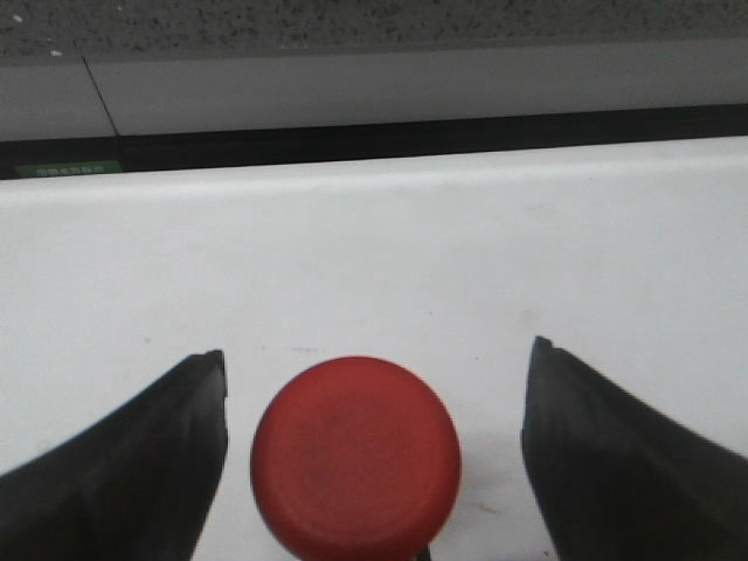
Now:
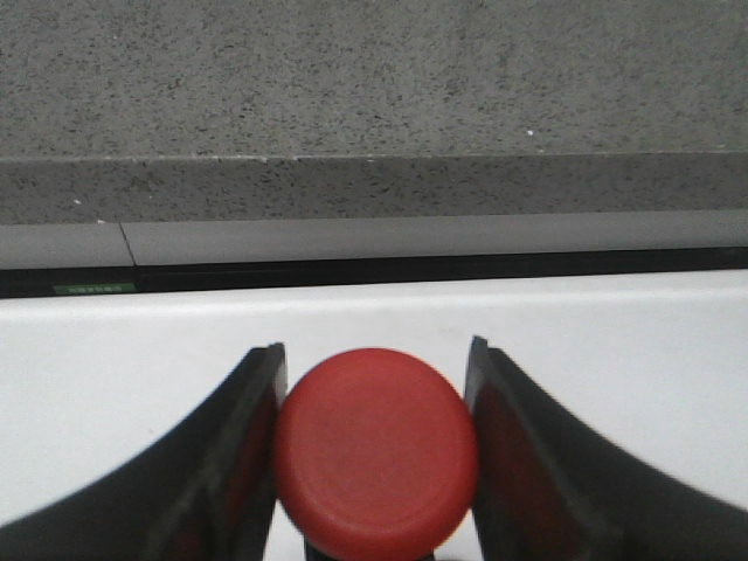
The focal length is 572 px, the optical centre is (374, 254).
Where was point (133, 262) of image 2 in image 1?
[114, 130]
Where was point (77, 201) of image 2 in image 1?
[18, 18]
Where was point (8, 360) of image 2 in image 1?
out of view
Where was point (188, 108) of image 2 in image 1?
out of view
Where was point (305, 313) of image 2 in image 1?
[343, 192]
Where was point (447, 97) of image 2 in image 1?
out of view
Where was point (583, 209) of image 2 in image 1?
[736, 21]
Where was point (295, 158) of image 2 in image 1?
out of view
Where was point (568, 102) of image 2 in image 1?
out of view
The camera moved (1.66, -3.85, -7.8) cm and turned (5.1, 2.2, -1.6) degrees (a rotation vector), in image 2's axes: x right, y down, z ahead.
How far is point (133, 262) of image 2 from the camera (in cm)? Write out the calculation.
Match in image 1: (114, 130)
Lens distortion: small
With the camera's turn undone = (114, 130) rotated by (-5.1, -2.2, 1.6) degrees = (94, 173)
Disparity in y = 173 - 262 = -89 px
Pixels from centre = 173 - 254 = -81 px
Depth = (focal length * move down - pixels from centre * move ahead) / disparity = (572 * (-3.85) - (-81) * (-7.8)) / (-89) = (-2202.2 - 631.8) / (-89) = -2834 / (-89) = 31.8 cm
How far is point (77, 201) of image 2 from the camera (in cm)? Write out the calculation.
Match in image 1: (18, 18)
Lens distortion: small
With the camera's turn undone = (18, 18) rotated by (-5.1, -2.2, 1.6) degrees = (5, 61)
Disparity in y = 61 - 201 = -140 px
Pixels from centre = 61 - 254 = -193 px
Depth = (focal length * move down - pixels from centre * move ahead) / disparity = (572 * (-3.85) - (-193) * (-7.8)) / (-140) = (-2202.2 - 1505.4) / (-140) = -3707.6 / (-140) = 26.5 cm
